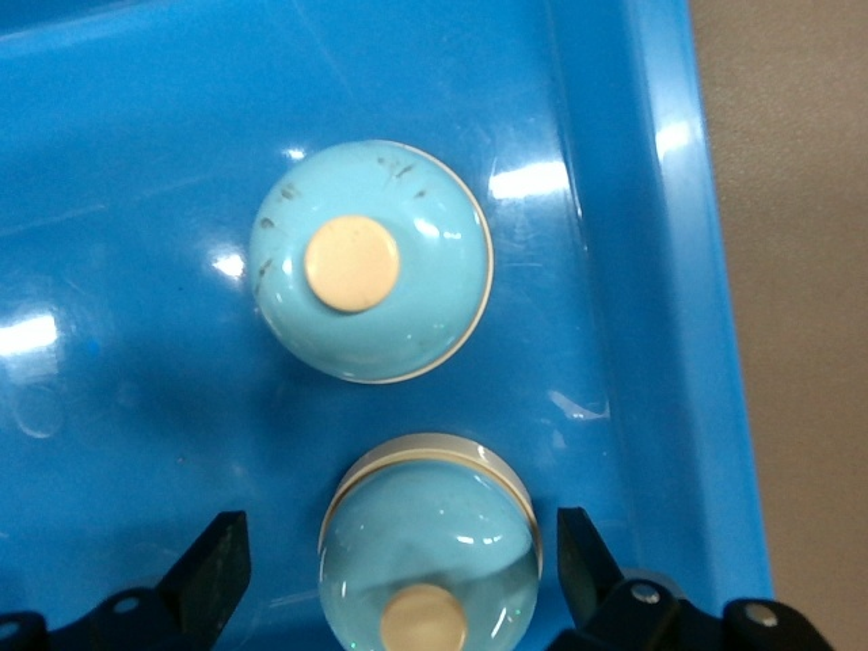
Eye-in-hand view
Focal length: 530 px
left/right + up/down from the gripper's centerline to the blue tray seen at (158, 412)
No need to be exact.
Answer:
7 centimetres left; 3 centimetres up
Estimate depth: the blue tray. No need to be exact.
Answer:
16 centimetres
